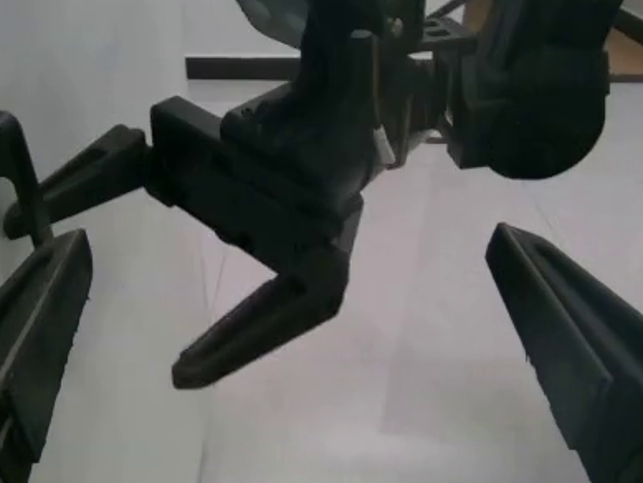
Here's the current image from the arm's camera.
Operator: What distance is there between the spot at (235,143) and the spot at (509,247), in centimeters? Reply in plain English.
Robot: I get 11.4 cm.
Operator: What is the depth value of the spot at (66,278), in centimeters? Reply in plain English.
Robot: 10.4 cm or so.
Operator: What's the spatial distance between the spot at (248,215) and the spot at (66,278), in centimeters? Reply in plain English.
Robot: Somewhere around 10.9 cm.
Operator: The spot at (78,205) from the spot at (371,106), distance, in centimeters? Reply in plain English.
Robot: Just about 11.4 cm.
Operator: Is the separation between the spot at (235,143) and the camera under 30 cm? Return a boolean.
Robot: true
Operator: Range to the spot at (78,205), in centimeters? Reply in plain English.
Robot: Depth: 19.7 cm.
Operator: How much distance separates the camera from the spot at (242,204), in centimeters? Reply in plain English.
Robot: That's 20.9 cm.
